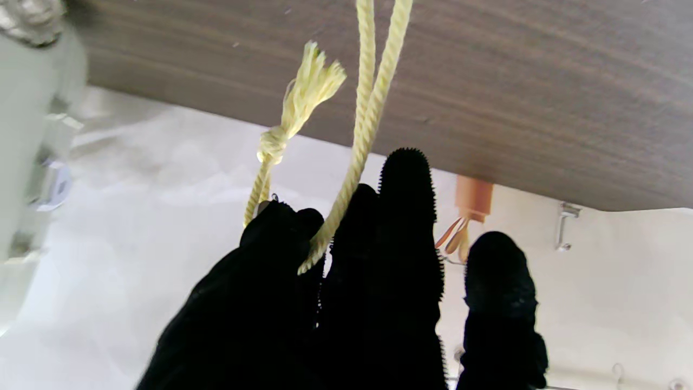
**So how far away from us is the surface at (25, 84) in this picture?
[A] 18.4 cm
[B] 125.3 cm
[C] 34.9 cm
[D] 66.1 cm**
A

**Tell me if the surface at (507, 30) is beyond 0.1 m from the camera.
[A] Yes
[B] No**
A

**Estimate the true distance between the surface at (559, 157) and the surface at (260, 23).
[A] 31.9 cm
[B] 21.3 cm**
A

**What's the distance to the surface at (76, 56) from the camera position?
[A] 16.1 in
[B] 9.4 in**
B

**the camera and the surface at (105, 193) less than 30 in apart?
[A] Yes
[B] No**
A

